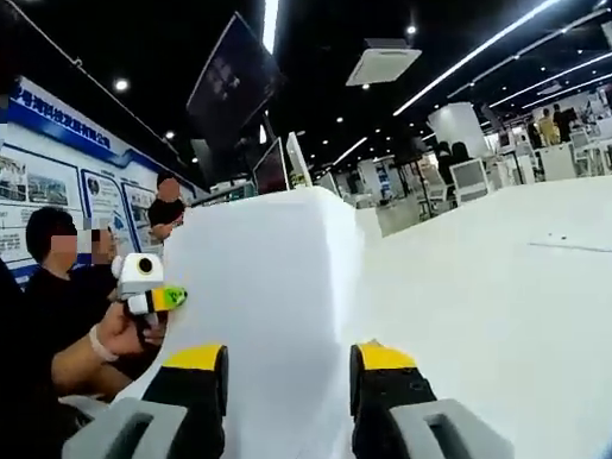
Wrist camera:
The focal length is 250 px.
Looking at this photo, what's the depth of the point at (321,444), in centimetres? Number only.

11.6

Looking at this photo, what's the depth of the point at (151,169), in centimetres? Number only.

327.3

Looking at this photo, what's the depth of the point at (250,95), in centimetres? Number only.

75.4

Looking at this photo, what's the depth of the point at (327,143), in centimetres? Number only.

532.8

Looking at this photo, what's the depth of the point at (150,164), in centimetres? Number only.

324.8

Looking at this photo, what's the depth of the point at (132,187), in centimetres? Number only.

250.5

